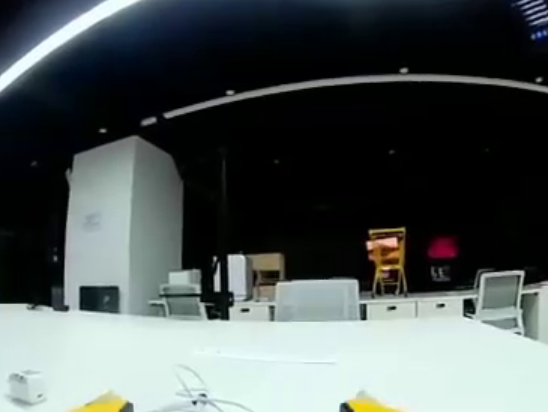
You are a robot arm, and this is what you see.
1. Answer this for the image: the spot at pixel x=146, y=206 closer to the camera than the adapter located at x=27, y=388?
no
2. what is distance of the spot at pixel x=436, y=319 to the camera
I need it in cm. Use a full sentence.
The z-distance from the camera to the spot at pixel x=436, y=319 is 92.0 cm.
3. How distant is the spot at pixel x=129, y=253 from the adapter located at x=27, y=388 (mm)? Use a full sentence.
The vector from the adapter located at x=27, y=388 to the spot at pixel x=129, y=253 has a length of 2875 mm.
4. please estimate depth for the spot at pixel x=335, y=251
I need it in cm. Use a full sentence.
The depth of the spot at pixel x=335, y=251 is 366.8 cm.
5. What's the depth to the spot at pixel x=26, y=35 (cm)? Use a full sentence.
The depth of the spot at pixel x=26, y=35 is 162.8 cm.
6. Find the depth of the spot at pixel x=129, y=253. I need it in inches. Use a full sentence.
Looking through the camera, the spot at pixel x=129, y=253 is about 112.3 in away.
